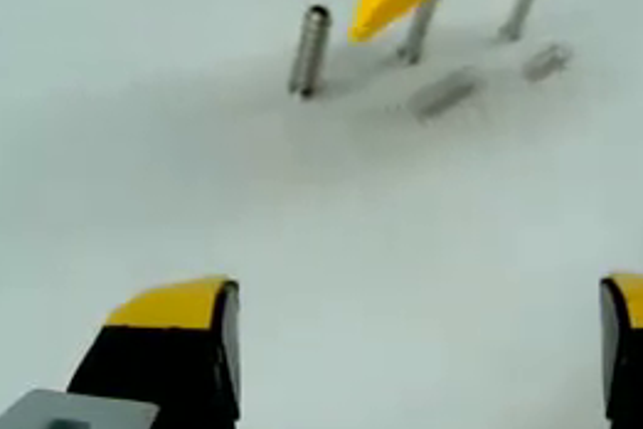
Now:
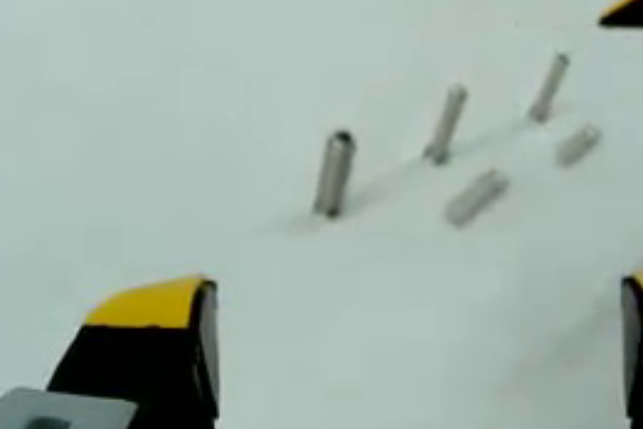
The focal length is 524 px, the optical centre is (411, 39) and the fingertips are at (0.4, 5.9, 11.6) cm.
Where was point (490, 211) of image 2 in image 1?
[458, 109]
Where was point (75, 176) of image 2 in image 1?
[61, 56]
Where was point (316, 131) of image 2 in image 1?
[295, 8]
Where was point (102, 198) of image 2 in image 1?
[85, 76]
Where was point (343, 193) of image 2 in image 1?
[317, 73]
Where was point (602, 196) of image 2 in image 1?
[570, 114]
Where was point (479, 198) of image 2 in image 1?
[447, 95]
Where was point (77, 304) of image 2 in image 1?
[53, 189]
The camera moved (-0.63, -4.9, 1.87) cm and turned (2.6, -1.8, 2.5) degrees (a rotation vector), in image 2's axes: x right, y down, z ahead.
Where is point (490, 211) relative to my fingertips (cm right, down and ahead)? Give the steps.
Match in image 1: (458, 109)
Lens distortion: too large to triangulate
Depth ≈ 31.3 cm
Right of the camera ≈ 4.9 cm
Down from the camera ≈ 10.8 cm
Offset = (right, down, depth) - fingertips = (4.9, 10.8, 31.3) - (0.4, 5.9, 11.6) = (4.5, 4.9, 19.7) cm
If I closed now, would that point be between the fingertips? no
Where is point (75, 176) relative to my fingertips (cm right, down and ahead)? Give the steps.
Match in image 1: (61, 56)
Lens distortion: too large to triangulate
Depth ≈ 24.8 cm
Right of the camera ≈ -19.3 cm
Down from the camera ≈ 7.9 cm
Offset = (right, down, depth) - fingertips = (-19.3, 7.9, 24.8) - (0.4, 5.9, 11.6) = (-19.7, 2.0, 13.2) cm
If I closed now, would that point be between the fingertips? no
